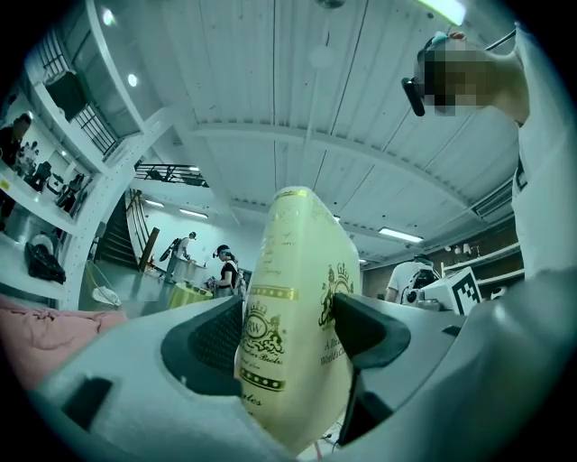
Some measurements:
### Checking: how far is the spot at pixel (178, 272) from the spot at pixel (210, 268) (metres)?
0.97 m

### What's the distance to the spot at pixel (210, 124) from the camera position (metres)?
1.49 m

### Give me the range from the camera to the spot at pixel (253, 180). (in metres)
2.54 m

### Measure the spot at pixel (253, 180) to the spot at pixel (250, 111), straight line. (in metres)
1.31 m

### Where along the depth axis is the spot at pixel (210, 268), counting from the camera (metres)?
3.73 m

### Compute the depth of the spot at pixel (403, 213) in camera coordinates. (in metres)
2.36 m

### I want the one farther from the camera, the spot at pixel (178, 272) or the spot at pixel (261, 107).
the spot at pixel (178, 272)

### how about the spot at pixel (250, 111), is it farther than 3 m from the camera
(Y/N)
N

